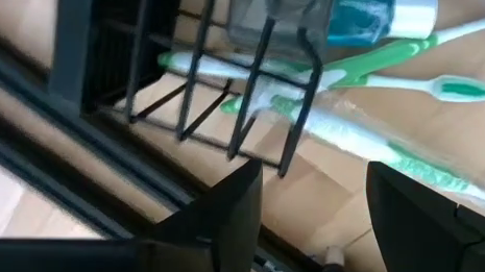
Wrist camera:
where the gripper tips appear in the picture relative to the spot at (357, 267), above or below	Above
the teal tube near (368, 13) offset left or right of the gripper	Right 30 millimeters
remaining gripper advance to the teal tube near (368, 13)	70 millimeters
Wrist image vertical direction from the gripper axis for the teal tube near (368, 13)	Up
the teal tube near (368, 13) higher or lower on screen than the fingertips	Higher
